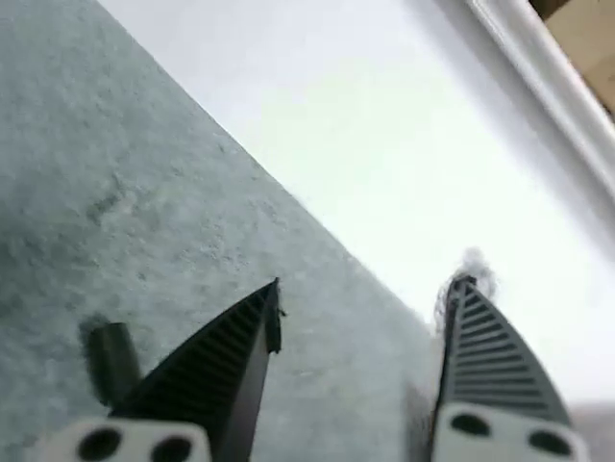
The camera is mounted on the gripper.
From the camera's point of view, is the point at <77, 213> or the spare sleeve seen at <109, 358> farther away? point at <77, 213>
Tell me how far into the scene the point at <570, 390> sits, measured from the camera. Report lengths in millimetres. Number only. 525
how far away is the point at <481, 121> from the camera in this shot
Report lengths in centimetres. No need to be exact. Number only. 40
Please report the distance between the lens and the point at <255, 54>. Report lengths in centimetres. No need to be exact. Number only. 41
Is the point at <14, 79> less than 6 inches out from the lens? No.
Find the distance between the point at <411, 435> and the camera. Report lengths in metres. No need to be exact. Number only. 0.35
